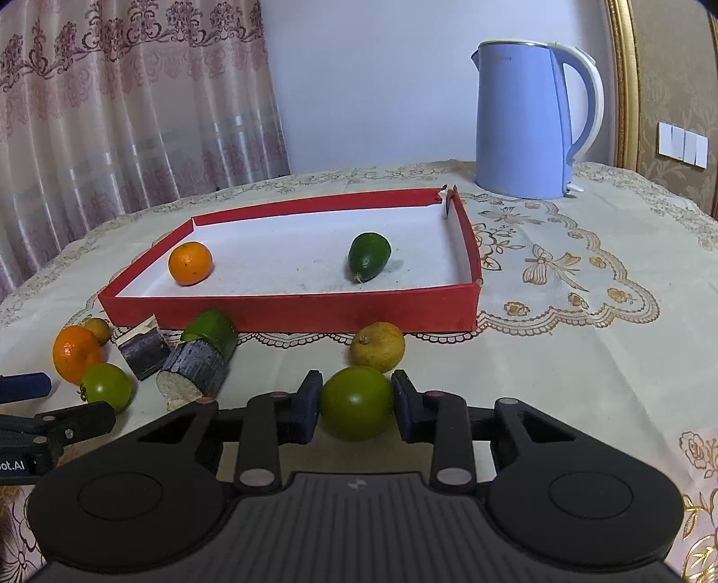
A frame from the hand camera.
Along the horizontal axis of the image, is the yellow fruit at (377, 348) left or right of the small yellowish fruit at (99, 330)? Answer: right
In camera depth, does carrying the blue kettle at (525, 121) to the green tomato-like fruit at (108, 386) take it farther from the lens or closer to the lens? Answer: closer
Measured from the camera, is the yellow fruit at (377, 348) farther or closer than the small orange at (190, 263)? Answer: closer
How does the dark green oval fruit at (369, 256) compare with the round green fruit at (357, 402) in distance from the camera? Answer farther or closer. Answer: farther
